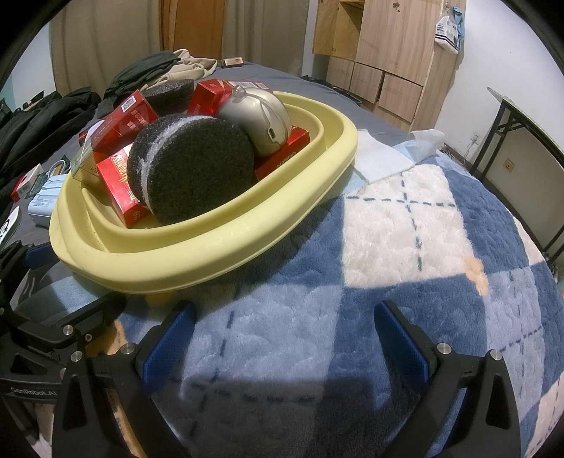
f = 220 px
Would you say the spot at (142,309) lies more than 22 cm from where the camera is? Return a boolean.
False
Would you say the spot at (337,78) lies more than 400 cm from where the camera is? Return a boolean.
False
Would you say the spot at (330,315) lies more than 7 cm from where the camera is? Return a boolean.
True
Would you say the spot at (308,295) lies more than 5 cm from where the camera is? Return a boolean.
True
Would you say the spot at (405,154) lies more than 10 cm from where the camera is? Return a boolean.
True
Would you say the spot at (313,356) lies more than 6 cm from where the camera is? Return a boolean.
True
